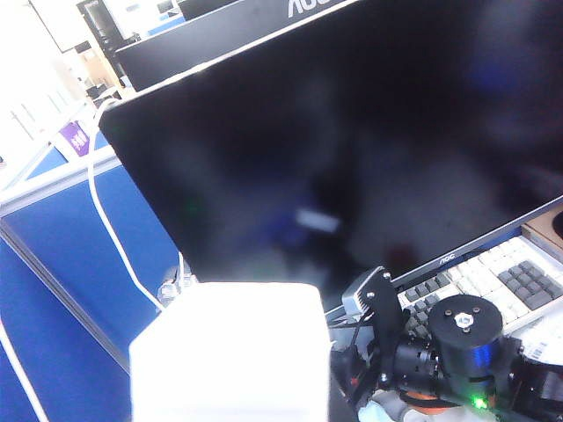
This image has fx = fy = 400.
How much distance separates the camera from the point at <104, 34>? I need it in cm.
517

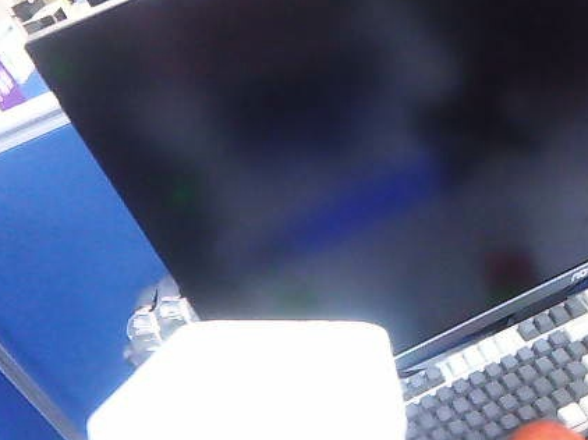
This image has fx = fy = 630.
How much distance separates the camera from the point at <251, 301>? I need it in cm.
48

